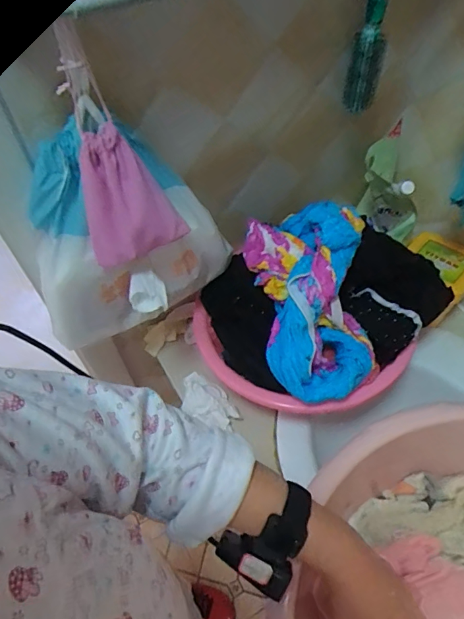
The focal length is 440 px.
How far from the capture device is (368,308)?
63.7 centimetres

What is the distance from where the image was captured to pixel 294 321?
550mm

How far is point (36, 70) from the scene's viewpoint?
404 mm

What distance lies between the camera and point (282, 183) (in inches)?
29.05

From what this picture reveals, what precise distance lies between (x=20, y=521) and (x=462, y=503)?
530 mm

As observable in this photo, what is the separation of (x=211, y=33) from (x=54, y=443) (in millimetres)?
386

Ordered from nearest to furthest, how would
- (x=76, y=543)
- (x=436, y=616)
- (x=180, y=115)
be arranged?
(x=76, y=543)
(x=436, y=616)
(x=180, y=115)

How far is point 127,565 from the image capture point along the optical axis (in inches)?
10.60

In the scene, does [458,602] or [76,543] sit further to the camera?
[458,602]

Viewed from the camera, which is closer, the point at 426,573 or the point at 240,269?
the point at 426,573

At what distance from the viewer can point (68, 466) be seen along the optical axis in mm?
296

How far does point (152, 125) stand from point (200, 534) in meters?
0.500

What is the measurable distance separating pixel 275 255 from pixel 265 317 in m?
0.090

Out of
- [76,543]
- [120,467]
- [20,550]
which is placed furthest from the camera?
[120,467]

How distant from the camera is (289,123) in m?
0.658

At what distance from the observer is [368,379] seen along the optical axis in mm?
614

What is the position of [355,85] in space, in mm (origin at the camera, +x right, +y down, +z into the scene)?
(163, -295, 584)

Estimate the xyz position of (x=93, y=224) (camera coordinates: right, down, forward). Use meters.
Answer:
(-0.156, -0.095, 0.498)

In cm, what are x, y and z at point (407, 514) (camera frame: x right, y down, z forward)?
(22.1, 25.7, 55.7)

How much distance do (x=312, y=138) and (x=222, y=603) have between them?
43.86 inches

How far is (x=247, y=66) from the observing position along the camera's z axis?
20.79 inches

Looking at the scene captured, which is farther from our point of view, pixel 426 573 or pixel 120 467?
pixel 426 573

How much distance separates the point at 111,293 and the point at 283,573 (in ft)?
1.182
